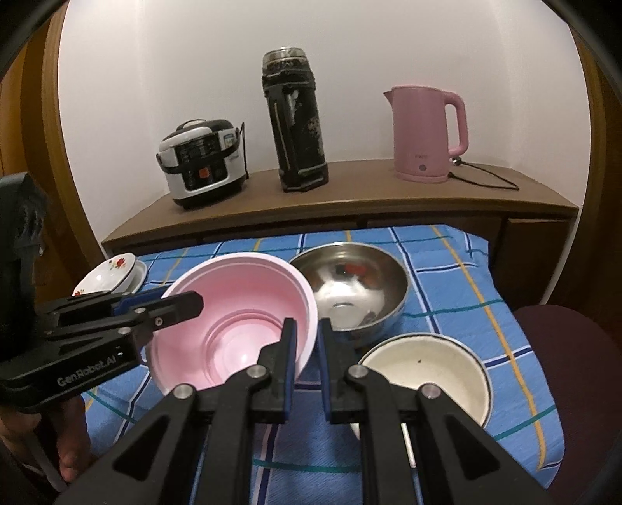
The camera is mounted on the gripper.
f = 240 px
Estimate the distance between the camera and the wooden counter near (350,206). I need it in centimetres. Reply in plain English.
Depth: 42.4 centimetres.

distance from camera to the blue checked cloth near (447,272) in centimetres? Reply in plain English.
Maybe 28.6 centimetres.

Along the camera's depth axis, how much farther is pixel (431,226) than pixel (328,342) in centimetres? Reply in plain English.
Estimated 29.2 centimetres.

